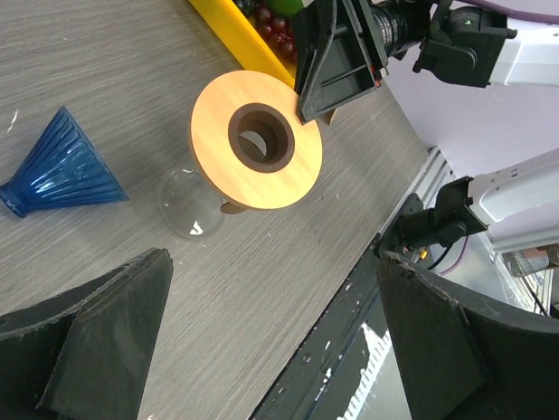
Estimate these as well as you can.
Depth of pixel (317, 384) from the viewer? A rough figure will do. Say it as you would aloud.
forty-four centimetres
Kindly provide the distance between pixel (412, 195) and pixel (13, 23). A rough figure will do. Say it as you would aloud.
sixty-five centimetres
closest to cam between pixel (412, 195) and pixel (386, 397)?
pixel (386, 397)
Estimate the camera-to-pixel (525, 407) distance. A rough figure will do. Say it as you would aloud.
six centimetres
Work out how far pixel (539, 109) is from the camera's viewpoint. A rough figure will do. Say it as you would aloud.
sixty-nine centimetres
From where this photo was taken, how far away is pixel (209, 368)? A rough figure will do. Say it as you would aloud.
thirty-seven centimetres
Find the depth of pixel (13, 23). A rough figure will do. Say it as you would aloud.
thirty-five centimetres
